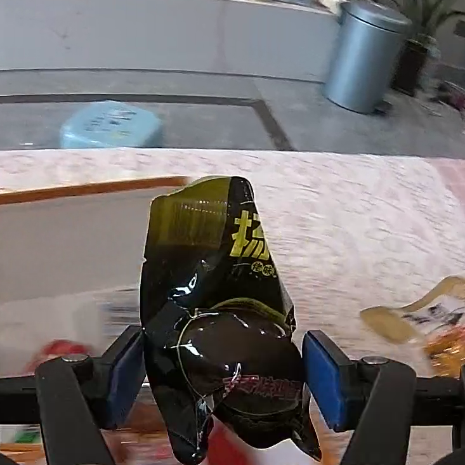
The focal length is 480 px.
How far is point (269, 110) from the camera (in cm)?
162.1
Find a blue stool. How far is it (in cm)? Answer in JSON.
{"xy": [110, 124], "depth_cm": 109.0}
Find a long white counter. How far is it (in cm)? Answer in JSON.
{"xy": [37, 25], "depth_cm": 144.8}
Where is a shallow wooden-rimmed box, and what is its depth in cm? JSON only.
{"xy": [25, 261], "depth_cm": 34.4}
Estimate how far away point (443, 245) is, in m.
0.548
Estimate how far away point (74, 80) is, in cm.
154.1
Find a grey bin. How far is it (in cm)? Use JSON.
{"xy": [365, 54], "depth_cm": 162.2}
